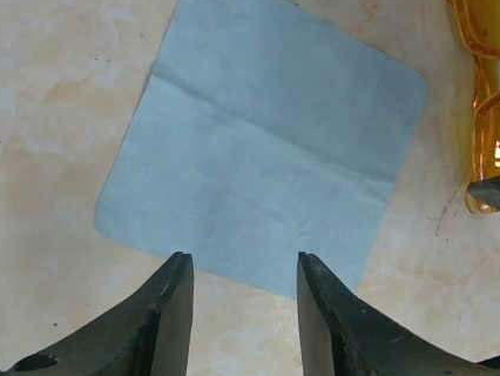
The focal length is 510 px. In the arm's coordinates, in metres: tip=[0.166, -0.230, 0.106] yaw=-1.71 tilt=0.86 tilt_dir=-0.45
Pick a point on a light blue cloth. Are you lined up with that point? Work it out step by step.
Light blue cloth: at (258, 165)
Going straight down, the gripper lands at: (176, 230)
Error right in the picture ≈ 0.041 m
Error up in the picture ≈ 0.030 m
Picture right, in the arm's axes = (cos(yaw), sin(yaw)) = (cos(-1.71), sin(-1.71)) = (-0.139, -0.990)
Picture up, in the arm's axes = (-sin(yaw), cos(yaw)) = (0.990, -0.139)
Move = error right × picture right + error up × picture up = 0.041 × (-0.139, -0.990) + 0.030 × (0.990, -0.139) = (0.024, -0.045) m
Goal = tip + move = (0.166, -0.230) + (0.024, -0.045) = (0.190, -0.275) m
Distance to move = √(0.024² + (-0.045)²) = 0.051 m
Lined up (within 0.02 m)? 0.051 ≥ 0.02, so no
